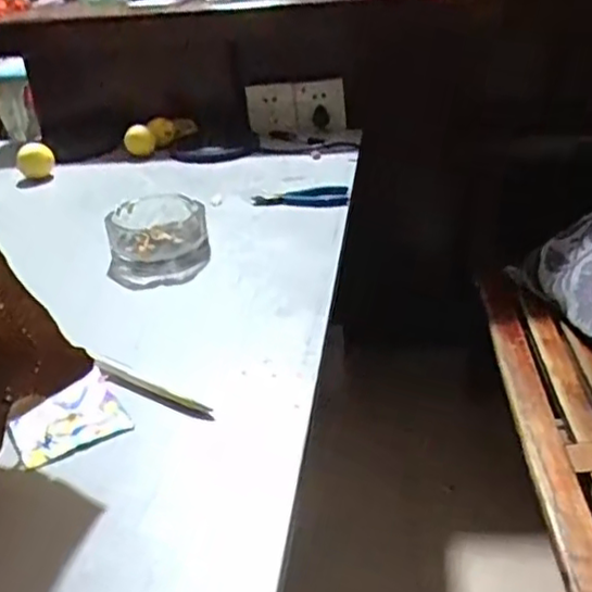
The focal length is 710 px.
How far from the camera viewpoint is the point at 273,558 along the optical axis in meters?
0.424

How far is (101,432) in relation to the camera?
1.805 feet

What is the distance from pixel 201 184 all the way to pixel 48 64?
519mm

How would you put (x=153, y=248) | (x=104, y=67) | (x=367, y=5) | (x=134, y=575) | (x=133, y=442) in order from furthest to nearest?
(x=104, y=67) > (x=367, y=5) > (x=153, y=248) > (x=133, y=442) > (x=134, y=575)

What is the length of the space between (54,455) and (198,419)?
109mm

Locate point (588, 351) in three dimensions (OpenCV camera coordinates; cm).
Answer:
(41.3, 7.8, 101.1)

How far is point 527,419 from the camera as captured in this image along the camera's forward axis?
3.036 ft

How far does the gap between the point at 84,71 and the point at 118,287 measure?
2.269 ft

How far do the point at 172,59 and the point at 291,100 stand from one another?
0.734ft

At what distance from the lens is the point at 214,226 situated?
0.911 meters

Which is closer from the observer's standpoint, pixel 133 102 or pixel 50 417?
pixel 50 417

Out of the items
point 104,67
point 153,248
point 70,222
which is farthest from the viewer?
point 104,67

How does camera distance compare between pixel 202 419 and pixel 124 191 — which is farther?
pixel 124 191

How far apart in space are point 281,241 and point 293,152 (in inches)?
13.43

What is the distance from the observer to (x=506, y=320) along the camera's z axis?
114.6cm

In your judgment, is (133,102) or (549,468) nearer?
(549,468)

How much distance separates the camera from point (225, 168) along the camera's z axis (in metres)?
1.098

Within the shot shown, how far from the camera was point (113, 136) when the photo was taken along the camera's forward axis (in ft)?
4.601

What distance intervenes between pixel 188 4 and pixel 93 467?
99.9 cm

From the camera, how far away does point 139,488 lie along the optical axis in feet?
1.620

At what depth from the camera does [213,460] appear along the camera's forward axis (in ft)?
1.710

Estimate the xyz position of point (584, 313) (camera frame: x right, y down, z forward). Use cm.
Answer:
(42.0, 2.5, 104.0)

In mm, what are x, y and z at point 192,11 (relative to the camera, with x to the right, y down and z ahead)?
(-185, -509, 1280)
